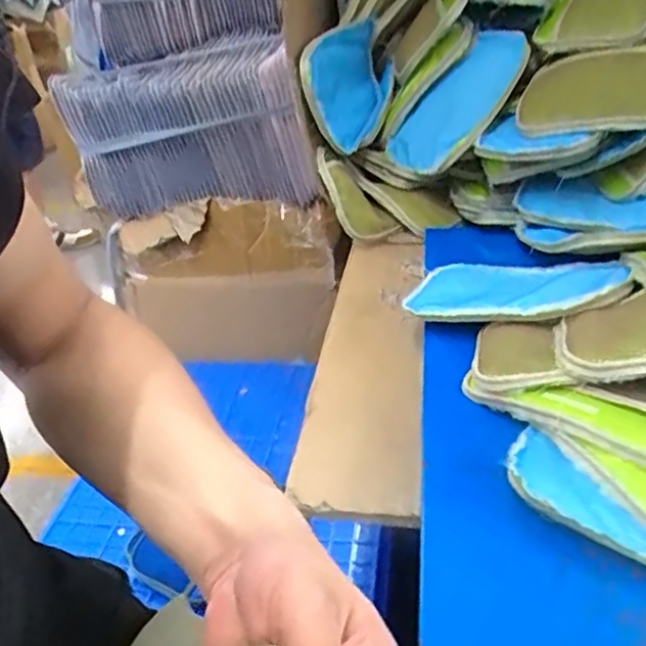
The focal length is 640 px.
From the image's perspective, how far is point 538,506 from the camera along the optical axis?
15.62 inches

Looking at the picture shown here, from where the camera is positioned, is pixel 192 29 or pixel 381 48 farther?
pixel 192 29

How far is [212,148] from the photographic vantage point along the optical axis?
1008 mm

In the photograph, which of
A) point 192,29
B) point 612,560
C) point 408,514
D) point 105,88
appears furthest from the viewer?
point 192,29

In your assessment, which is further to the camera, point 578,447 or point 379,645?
point 578,447

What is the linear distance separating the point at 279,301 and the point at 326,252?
4.82 inches

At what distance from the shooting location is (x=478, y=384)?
1.604ft

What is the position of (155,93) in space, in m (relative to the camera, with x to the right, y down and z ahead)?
(-0.262, -0.360, 1.006)

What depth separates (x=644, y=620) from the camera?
1.124 feet

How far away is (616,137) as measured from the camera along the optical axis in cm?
65.3

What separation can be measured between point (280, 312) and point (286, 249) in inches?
4.51

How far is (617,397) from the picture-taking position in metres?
0.43

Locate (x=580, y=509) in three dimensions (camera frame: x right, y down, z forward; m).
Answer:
(0.158, 0.114, 0.393)

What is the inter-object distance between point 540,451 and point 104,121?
86.9 cm

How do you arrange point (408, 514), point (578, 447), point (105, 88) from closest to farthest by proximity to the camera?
point (578, 447) → point (408, 514) → point (105, 88)

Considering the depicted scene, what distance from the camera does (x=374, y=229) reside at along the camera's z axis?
800 millimetres

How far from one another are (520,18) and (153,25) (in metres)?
0.69

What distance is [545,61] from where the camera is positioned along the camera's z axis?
0.76 m

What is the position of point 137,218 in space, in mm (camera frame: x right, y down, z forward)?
(-314, -177, 1085)

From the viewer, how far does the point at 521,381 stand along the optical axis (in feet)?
1.51

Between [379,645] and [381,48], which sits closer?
[379,645]

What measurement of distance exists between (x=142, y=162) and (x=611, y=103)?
69.9cm

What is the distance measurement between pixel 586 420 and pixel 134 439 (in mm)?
285
